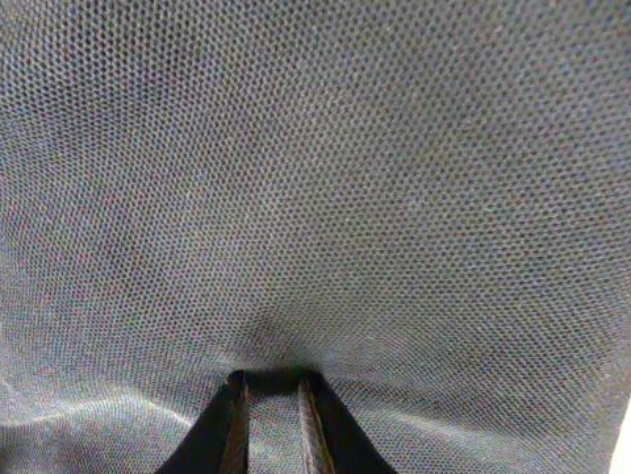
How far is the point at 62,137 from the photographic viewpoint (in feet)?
0.235

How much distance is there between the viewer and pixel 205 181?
76 mm

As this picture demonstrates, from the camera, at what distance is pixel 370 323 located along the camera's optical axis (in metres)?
0.087

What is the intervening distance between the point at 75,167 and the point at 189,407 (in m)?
0.058

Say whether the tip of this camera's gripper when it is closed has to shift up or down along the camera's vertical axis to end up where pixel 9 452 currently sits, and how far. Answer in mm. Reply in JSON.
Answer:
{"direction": "down", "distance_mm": 24}

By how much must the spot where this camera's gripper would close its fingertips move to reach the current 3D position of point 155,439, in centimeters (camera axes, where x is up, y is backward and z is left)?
(-1.6, -0.9, 3.2)

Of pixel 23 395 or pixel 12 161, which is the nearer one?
pixel 12 161

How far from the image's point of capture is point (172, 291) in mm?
83

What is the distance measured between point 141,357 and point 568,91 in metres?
0.094

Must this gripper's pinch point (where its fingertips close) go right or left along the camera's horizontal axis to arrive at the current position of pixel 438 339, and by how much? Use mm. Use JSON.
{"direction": "right", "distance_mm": 32}

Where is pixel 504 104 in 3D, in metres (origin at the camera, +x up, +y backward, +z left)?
(0.022, -0.072, -0.031)

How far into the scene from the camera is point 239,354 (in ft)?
0.295

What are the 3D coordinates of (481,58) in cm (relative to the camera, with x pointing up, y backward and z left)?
(2.8, -6.9, -2.6)

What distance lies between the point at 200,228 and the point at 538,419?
8.1 cm

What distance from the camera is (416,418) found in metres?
0.097

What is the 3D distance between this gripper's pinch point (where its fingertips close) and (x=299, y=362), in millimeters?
9

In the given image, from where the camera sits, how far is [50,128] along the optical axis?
0.232 ft

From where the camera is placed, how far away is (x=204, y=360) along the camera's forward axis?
3.53 inches

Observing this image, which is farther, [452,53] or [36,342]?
[36,342]

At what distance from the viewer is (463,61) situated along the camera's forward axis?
0.227 feet

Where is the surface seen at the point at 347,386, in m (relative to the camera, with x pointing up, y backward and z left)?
(-0.033, -0.095, -0.007)

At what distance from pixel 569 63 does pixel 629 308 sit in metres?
0.048

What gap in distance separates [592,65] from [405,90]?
29 mm
